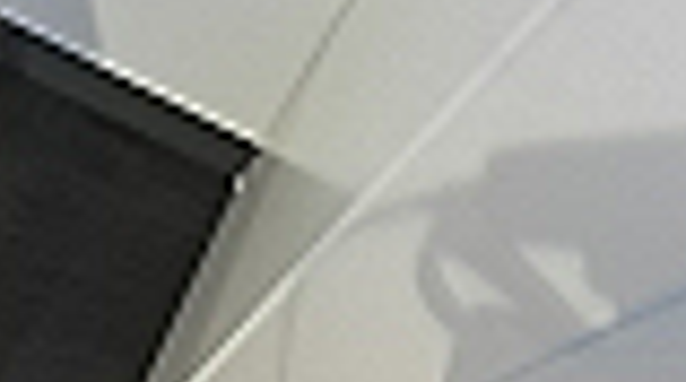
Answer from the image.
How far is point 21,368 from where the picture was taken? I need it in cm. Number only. 101.3
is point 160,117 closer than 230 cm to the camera yes
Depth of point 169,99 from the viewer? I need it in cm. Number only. 119.4
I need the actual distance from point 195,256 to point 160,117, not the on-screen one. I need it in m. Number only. 0.216
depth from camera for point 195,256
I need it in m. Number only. 1.173
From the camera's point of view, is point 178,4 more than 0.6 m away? yes
